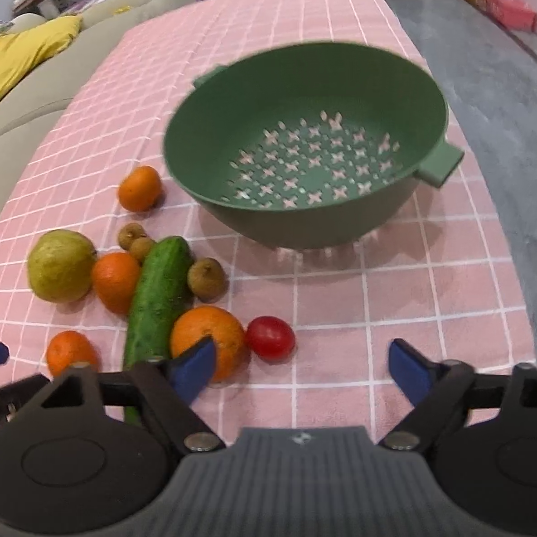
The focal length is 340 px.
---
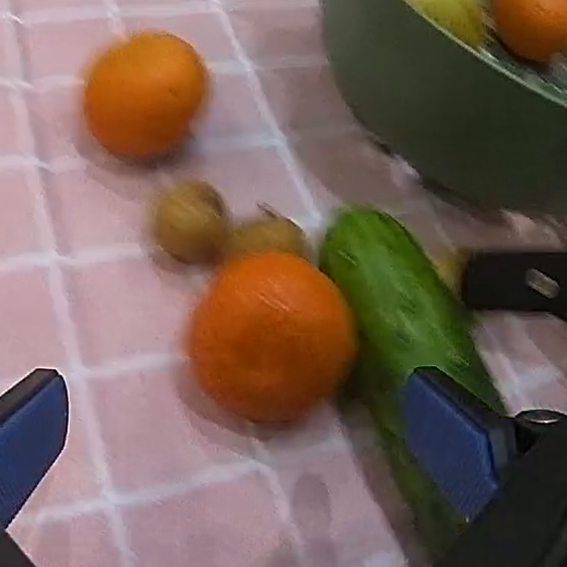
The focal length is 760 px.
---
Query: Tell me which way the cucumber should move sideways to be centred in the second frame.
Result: left
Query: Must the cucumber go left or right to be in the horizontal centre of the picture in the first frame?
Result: right
